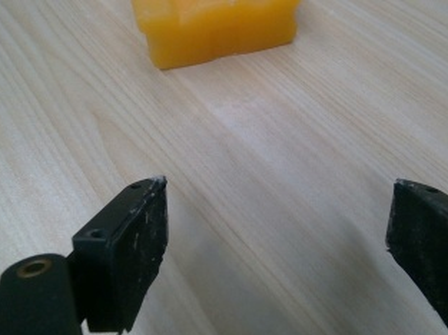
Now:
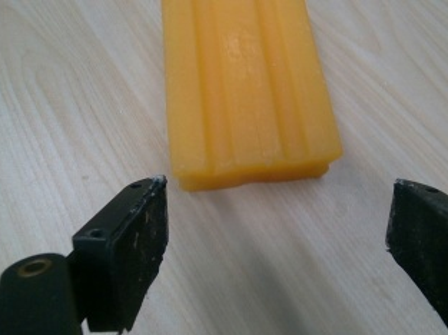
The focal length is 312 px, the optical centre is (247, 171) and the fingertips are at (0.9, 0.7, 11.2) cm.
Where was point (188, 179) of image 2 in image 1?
[155, 37]
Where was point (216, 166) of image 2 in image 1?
[181, 14]
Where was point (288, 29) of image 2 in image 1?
out of view
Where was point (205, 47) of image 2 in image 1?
out of view
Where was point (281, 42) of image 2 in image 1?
out of view
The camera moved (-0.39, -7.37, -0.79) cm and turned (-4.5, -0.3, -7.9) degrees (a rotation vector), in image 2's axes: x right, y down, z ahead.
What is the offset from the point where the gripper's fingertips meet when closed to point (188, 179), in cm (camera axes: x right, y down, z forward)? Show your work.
Same point in image 1: (155, 37)
Lens distortion: small
Without the rotation = (155, 37) rotated by (4.5, 0.3, 7.9) degrees = (175, -5)
Disparity in y = -5 − 179 = -184 px
Pixels from centre = -5 − 171 = -176 px
Depth = (focal length × move down − pixels from centre × move ahead) / disparity = (312 × (-7.37) − (-176) × (-0.79)) / (-184) = (-2299.44 − 139.04) / (-184) = -2438.48 / (-184) = 13.3 cm
Right of the camera = (x − centre x) × depth / focal length = (188 − 247) × 13.3 / 312 = -2.5 cm
Down from the camera = (y − centre y) × depth / focal length = (179 − 171) × 13.3 / 312 = 0.3 cm
Offset = (right, down, depth) − fingertips = (-2.5, 0.3, 13.3) − (0.9, 0.7, 11.2) = (-3.4, -0.4, 2.1) cm
Is that point where the fingertips would close? no
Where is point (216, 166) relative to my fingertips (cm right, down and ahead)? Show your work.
Same point in image 1: (181, 14)
Lens distortion: small
Without the rotation = (181, 14) rotated by (4.5, 0.3, 7.9) degrees = (205, -26)
Disparity in y = -26 − 166 = -192 px
Pixels from centre = -26 − 171 = -197 px
Depth = (focal length × move down − pixels from centre × move ahead) / disparity = (312 × (-7.37) − (-197) × (-0.79)) / (-192) = (-2299.44 − 155.63) / (-192) = -2455.07 / (-192) = 12.8 cm
Right of the camera = (x − centre x) × depth / focal length = (216 − 247) × 12.8 / 312 = -1.3 cm
Down from the camera = (y − centre y) × depth / focal length = (166 − 171) × 12.8 / 312 = -0.2 cm
Offset = (right, down, depth) − fingertips = (-1.3, -0.2, 12.8) − (0.9, 0.7, 11.2) = (-2.2, -0.9, 1.6) cm
Is that point where the fingertips would close? no
